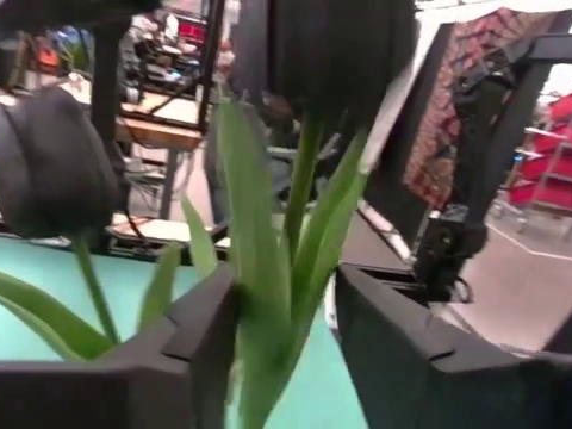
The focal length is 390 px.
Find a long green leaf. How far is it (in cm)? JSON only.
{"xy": [63, 329], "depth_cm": 13.3}
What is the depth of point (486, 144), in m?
0.63
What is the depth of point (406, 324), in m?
0.07
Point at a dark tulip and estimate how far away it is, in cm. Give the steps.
Pixel: (53, 178)
Edges: (32, 95), (67, 236)
Size in the image = sqrt((67 - 32)**2 + (236 - 95)**2) = 145 px
Actual size ~ 4.2 cm
Depth = focal length * actual size / size in the image = 390 * 4.2 / 145 = 11.3 cm
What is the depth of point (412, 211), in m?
2.96
